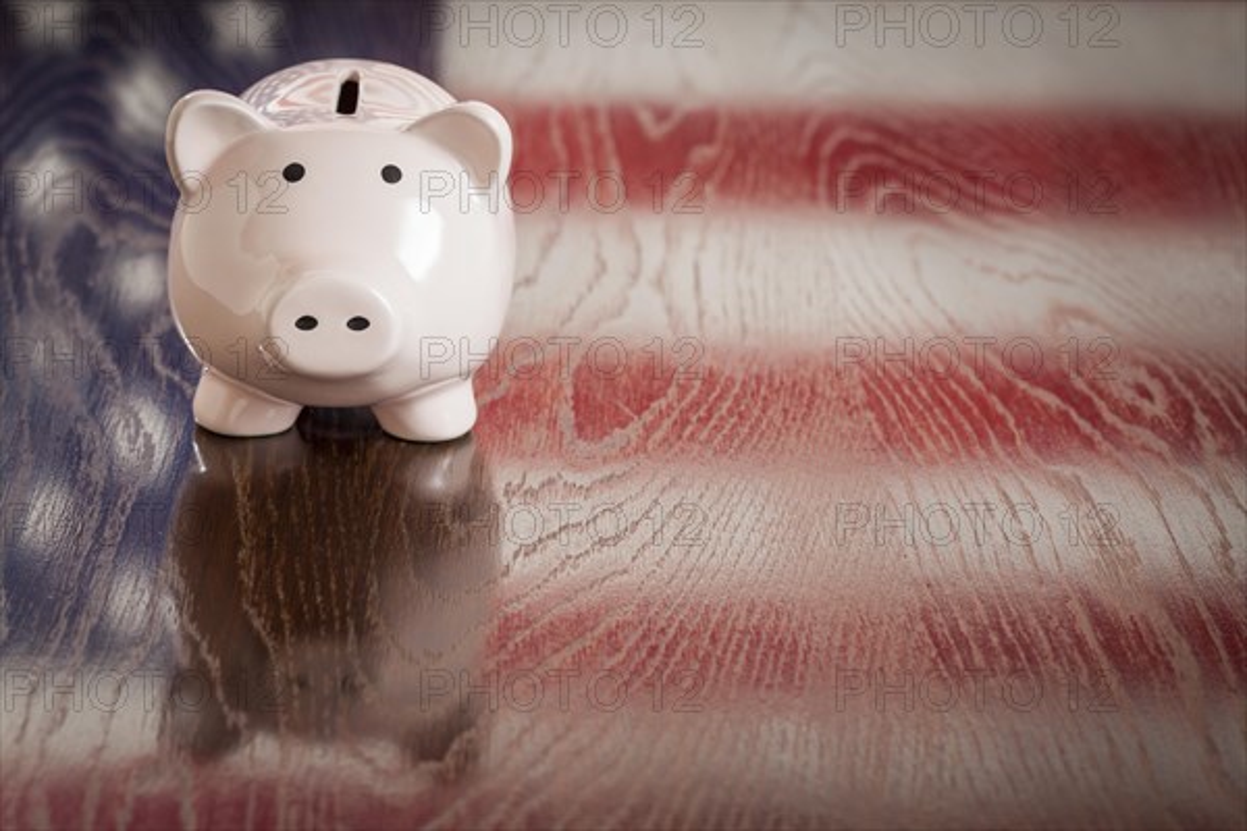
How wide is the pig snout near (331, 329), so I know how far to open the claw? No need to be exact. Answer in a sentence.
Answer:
A gripper closing on the pig snout near (331, 329) needs an opening of about 3 cm.
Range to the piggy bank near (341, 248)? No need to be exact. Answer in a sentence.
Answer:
Measured from the camera, the piggy bank near (341, 248) is 75 cm away.
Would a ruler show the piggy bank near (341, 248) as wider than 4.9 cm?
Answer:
yes
